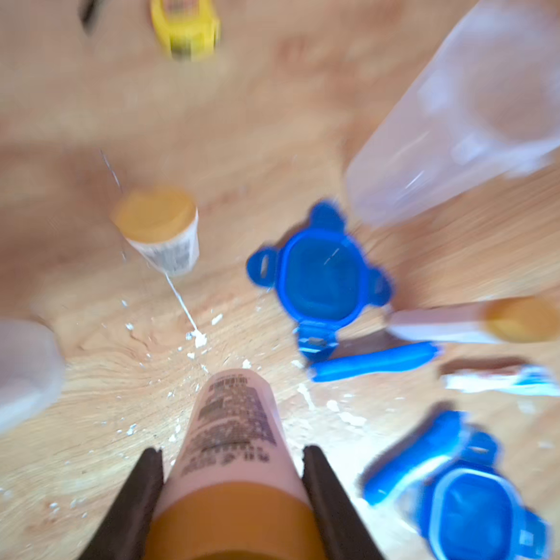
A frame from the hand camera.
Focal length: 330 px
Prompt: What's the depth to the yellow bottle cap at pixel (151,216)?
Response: approx. 16.4 centimetres

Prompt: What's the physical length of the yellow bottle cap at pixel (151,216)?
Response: approx. 4.2 centimetres

